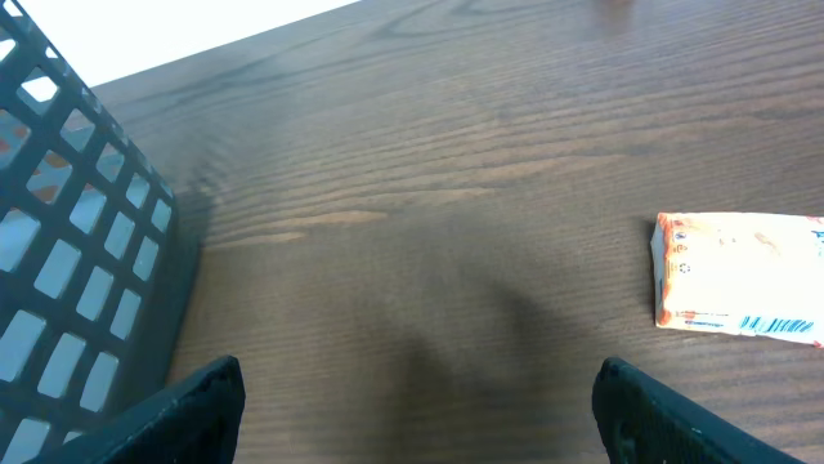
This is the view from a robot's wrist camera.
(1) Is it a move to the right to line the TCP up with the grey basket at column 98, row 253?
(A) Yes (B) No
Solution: B
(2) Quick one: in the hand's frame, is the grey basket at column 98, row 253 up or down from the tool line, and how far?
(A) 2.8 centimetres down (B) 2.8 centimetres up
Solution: A
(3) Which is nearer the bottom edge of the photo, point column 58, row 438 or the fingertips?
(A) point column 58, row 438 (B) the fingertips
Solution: A
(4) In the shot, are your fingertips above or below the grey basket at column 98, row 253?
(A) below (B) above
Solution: A
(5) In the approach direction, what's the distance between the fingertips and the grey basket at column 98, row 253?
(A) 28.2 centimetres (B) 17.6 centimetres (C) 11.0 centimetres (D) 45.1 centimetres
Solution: C
